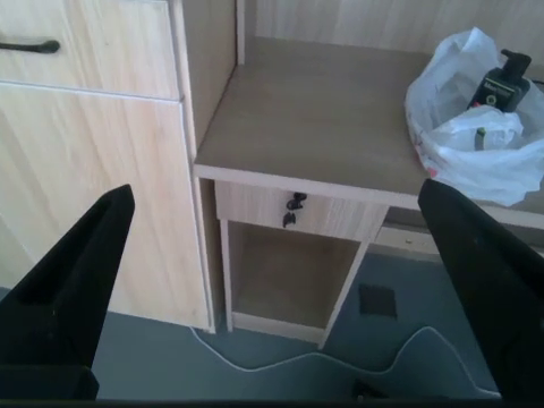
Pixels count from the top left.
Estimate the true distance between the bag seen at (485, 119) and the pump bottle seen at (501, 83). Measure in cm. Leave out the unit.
15.1
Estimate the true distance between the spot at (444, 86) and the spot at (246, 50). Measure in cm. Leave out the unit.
36.5
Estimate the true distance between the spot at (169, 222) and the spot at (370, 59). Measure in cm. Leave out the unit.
51.1
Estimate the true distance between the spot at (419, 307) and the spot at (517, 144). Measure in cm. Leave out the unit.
68.3
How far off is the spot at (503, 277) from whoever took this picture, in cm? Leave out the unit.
9.3
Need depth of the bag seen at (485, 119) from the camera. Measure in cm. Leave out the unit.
48.1
